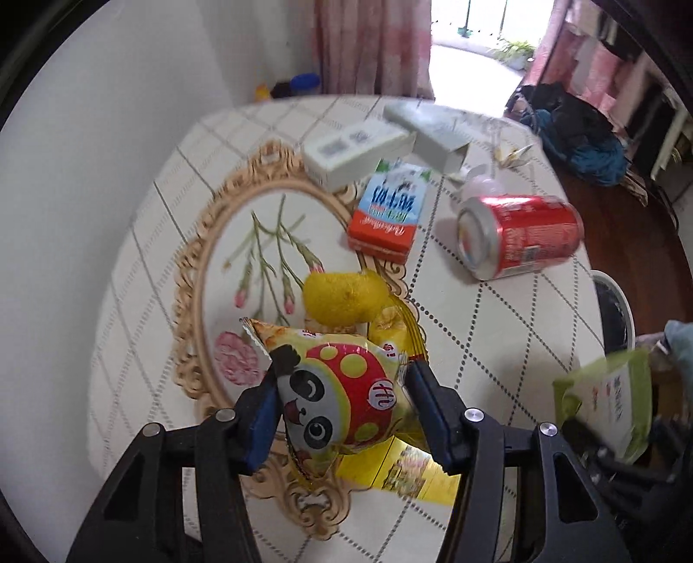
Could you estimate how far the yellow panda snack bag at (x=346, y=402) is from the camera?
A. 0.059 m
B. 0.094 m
B

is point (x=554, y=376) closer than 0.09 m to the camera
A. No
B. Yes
A

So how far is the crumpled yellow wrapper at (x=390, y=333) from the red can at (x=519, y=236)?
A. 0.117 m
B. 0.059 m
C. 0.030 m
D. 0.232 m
A

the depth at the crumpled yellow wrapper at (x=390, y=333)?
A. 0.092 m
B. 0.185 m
B

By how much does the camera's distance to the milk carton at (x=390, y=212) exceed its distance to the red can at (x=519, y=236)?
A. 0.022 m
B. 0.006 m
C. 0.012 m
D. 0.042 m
D

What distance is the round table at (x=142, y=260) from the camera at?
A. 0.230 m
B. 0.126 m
A

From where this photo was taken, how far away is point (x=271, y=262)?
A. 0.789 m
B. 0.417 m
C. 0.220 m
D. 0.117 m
C

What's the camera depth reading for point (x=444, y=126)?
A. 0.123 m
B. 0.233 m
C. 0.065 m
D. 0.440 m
B

